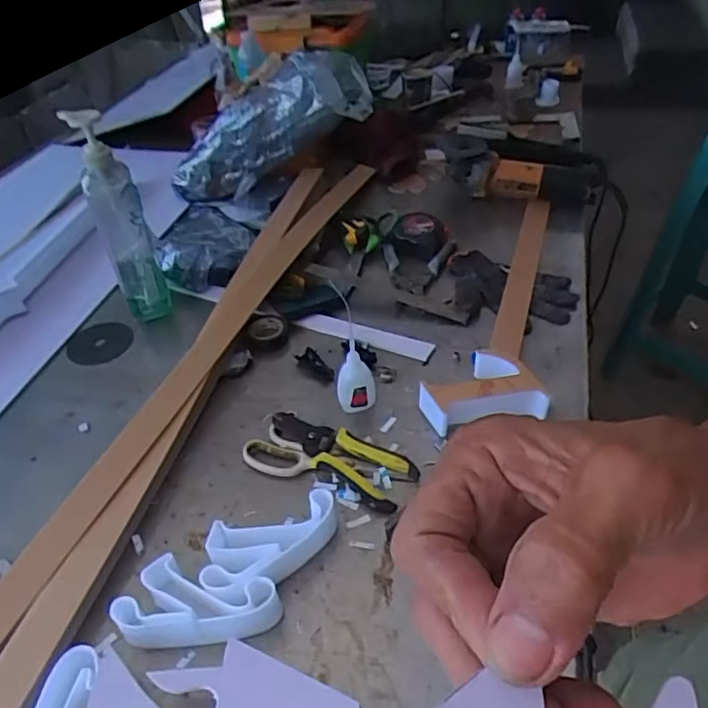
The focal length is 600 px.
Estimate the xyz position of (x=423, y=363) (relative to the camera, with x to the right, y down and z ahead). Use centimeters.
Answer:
(9.0, 1.2, 77.9)

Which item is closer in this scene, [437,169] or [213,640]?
[213,640]

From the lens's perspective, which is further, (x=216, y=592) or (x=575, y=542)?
(x=216, y=592)

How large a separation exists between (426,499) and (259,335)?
0.651 metres

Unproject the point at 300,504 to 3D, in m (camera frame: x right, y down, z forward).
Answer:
(-0.056, 0.158, 0.626)

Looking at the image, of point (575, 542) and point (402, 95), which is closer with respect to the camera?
point (575, 542)

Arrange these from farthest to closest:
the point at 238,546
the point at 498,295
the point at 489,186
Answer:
the point at 489,186, the point at 498,295, the point at 238,546

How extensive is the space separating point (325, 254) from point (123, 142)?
0.630 meters

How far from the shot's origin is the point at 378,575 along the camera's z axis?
1.831ft

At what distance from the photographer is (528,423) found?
19.9cm

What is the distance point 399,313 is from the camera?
2.822 feet

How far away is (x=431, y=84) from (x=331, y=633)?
1.265 m

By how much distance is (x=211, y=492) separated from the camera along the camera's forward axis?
63.9cm

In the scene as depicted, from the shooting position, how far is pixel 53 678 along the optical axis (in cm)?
47.2

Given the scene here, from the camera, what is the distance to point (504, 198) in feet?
3.657

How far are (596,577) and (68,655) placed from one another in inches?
19.01

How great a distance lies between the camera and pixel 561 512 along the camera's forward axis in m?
0.160

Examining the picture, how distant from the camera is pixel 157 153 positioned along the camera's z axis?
1.274 m

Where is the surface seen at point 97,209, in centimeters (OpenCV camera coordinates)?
(-32.6, -18.3, 75.8)

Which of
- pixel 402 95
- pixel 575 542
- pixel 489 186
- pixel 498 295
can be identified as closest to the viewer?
pixel 575 542

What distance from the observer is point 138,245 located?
79.9cm

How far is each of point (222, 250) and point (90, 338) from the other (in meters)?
0.229

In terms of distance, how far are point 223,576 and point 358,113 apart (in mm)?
823
